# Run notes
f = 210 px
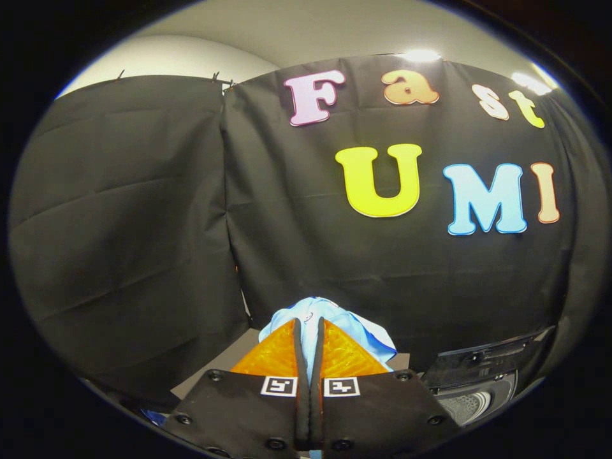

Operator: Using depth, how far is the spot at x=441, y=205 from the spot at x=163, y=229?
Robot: ~1.036 m
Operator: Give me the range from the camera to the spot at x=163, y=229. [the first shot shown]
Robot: ~0.635 m
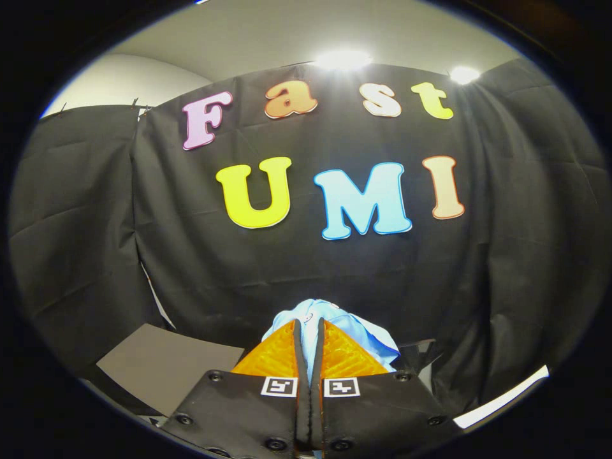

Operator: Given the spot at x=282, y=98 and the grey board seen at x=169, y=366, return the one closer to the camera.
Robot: the grey board seen at x=169, y=366
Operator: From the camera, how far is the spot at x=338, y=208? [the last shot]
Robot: ~0.808 m
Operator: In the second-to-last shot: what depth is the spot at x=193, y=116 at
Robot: ~0.696 m
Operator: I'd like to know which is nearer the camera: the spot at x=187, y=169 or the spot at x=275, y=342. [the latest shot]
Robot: the spot at x=275, y=342
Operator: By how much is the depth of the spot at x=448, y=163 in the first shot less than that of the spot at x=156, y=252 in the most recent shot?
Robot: 0.160 m
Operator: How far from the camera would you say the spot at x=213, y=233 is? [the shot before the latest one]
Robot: ~0.771 m
